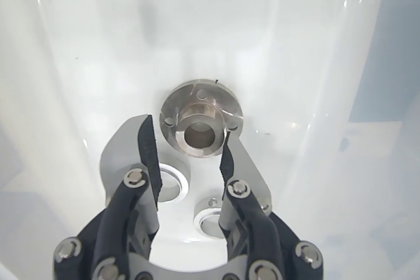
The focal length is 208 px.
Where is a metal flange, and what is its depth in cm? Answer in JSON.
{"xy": [201, 111], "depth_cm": 12.2}
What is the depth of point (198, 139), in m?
0.130
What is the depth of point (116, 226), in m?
0.073
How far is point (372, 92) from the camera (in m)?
0.123
